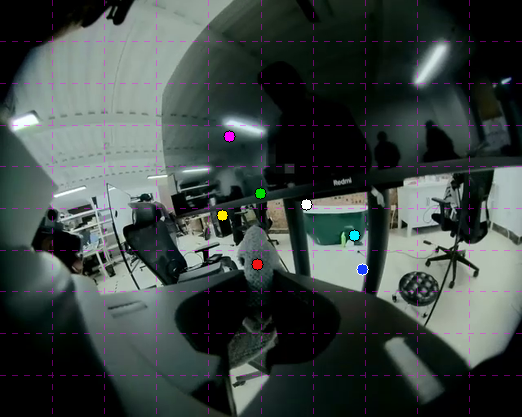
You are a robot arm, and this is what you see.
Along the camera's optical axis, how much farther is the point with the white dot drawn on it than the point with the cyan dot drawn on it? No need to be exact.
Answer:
888 millimeters
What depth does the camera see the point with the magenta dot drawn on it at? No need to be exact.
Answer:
208 millimeters
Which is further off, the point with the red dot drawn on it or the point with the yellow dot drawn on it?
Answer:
the point with the yellow dot drawn on it
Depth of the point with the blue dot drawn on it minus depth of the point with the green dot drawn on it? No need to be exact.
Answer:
896 millimeters
